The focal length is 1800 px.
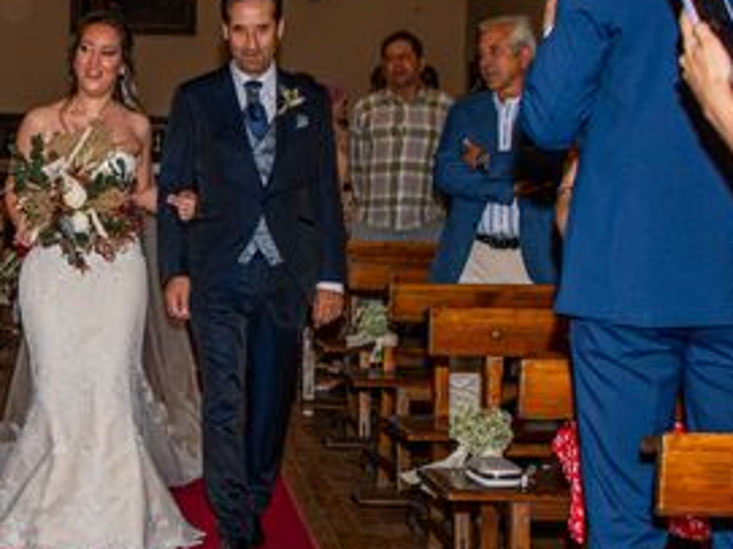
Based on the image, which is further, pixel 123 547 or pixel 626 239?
pixel 123 547

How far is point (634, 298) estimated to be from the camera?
346cm

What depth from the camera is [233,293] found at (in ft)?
19.9

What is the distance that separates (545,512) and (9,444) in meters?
3.00

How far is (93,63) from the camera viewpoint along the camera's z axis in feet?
21.5

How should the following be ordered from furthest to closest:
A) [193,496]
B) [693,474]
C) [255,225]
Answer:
[193,496]
[255,225]
[693,474]

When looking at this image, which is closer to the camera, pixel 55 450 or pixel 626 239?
pixel 626 239

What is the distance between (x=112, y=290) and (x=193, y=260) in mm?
540

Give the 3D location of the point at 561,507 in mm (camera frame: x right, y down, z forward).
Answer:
(559, 672, 5348)

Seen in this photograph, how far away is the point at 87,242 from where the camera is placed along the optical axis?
6.44 meters

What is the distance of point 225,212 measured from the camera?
6074mm

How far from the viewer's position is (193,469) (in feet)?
25.5

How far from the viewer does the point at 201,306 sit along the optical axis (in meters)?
6.10

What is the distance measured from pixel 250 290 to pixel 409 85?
3.53m

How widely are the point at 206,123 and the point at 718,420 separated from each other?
290 cm

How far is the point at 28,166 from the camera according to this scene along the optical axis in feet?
21.1

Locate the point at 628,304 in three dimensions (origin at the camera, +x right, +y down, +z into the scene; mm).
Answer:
(490, 54, 3462)

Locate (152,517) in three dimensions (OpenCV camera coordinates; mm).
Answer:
(-767, 873, 6470)

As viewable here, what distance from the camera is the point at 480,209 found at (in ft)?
24.0

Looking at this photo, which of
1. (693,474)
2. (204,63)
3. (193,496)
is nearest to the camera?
(693,474)

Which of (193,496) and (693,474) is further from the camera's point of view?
(193,496)

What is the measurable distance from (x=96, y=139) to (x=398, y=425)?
1.50 meters

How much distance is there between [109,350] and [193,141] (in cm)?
90
